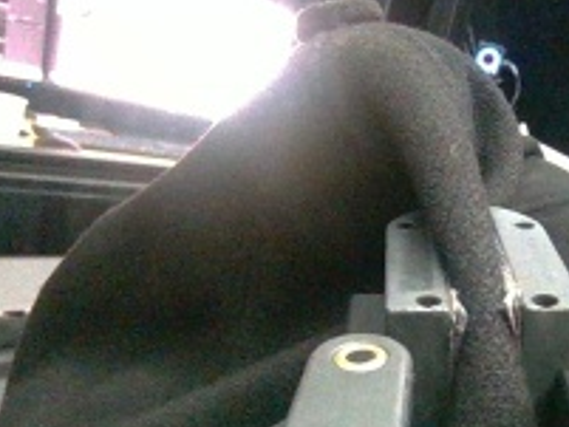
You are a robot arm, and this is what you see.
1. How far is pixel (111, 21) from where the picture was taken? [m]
1.62
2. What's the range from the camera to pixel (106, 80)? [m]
1.65
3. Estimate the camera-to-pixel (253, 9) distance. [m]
1.81
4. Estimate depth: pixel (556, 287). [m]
0.08
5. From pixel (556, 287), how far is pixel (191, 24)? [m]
1.74
